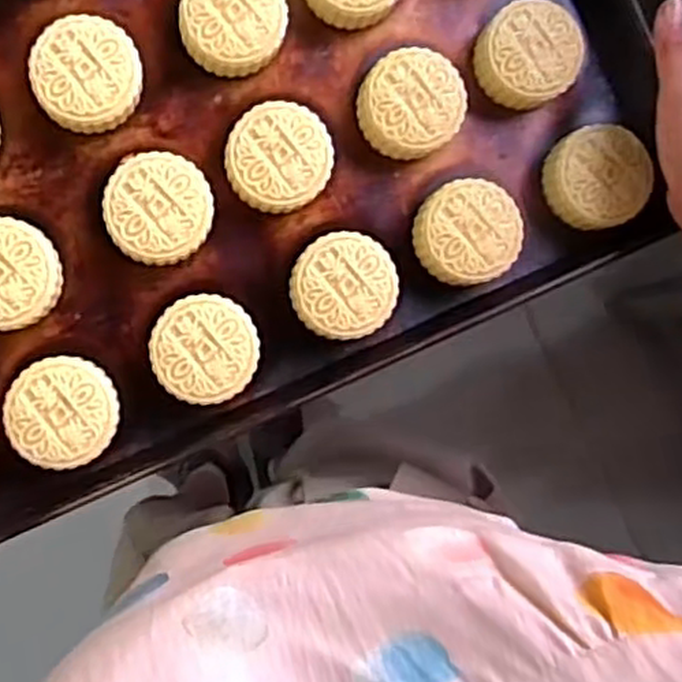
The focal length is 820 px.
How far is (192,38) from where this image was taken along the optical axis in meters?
0.499

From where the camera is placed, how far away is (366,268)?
51.7 centimetres

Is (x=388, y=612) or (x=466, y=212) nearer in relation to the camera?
(x=388, y=612)

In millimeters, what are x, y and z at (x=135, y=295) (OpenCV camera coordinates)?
(-134, -30, 522)

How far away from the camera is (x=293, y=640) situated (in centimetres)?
32.8

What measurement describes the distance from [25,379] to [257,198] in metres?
0.178

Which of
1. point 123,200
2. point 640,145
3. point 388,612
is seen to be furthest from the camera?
point 640,145

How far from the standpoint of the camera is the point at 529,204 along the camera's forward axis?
1.881 feet

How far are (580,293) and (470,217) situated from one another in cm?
104.5

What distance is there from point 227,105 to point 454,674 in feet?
1.226

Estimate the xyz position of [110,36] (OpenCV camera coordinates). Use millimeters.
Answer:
(-142, -186, 485)

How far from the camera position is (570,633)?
28.4 cm

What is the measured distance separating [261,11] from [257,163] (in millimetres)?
95

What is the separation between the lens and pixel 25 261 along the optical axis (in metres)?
0.475

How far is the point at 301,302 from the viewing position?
51.5cm

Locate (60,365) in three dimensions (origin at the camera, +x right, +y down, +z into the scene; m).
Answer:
(-0.170, 0.014, 0.482)

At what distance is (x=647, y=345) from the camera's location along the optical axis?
148.4 centimetres

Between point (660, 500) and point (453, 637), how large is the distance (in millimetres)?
1376

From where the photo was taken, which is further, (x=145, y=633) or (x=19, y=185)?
(x=19, y=185)

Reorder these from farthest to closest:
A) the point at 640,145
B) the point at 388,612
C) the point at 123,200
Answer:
the point at 640,145 → the point at 123,200 → the point at 388,612

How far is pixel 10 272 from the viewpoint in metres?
0.473

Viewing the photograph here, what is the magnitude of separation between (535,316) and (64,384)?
3.855ft

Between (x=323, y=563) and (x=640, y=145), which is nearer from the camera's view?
(x=323, y=563)
